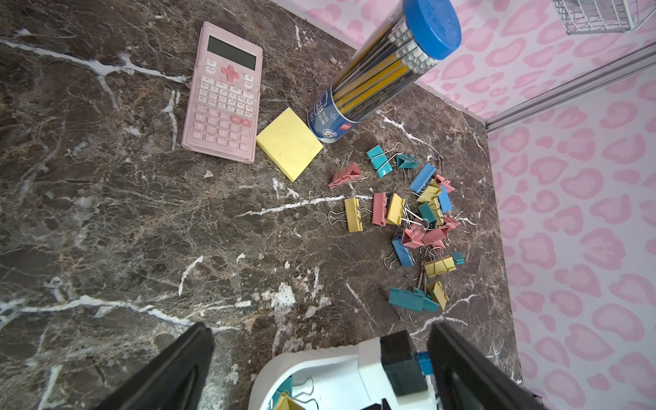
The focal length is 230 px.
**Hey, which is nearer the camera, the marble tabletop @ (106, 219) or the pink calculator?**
the marble tabletop

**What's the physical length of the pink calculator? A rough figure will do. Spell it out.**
one hundred sixty-three millimetres

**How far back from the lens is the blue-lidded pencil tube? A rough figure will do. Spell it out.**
two hundred fifty-two millimetres

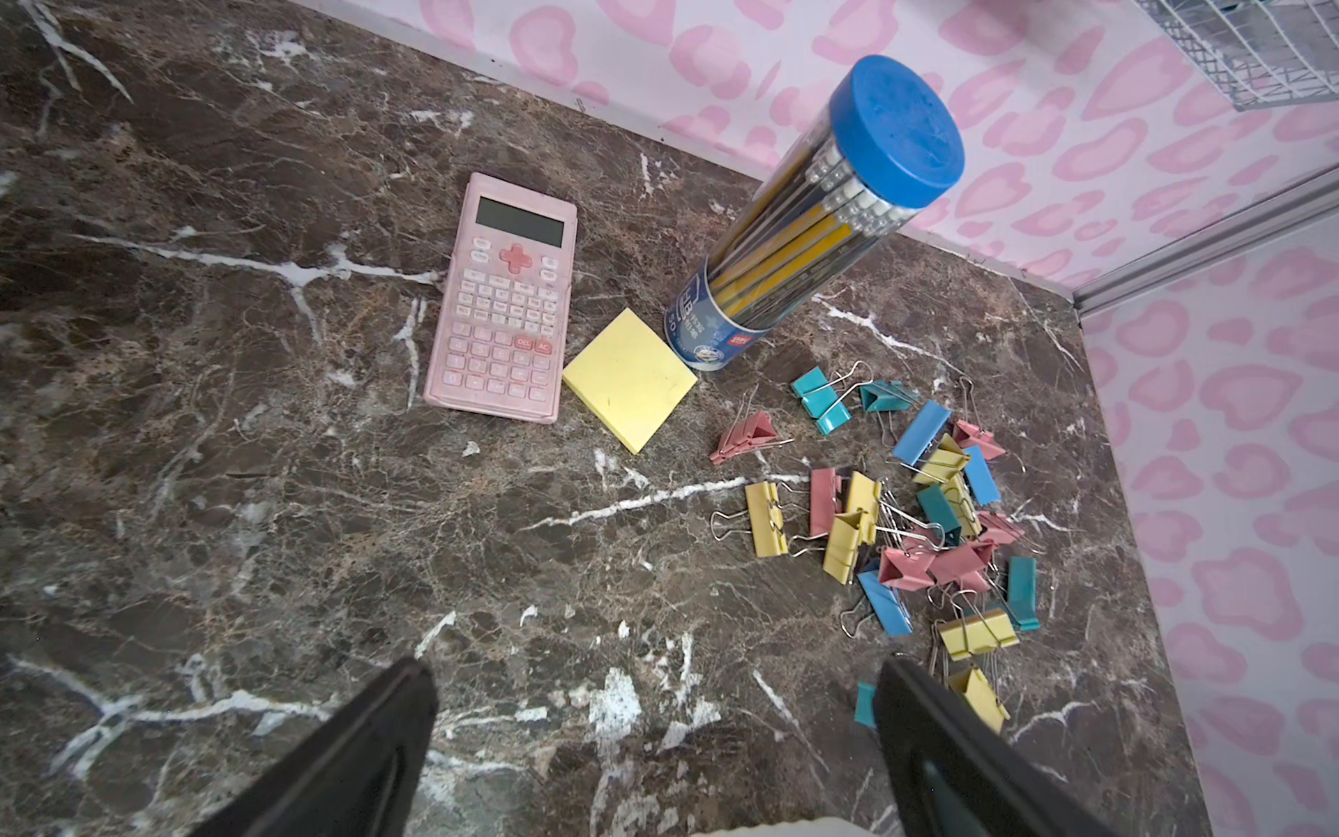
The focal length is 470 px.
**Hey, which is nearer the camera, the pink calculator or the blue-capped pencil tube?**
the blue-capped pencil tube

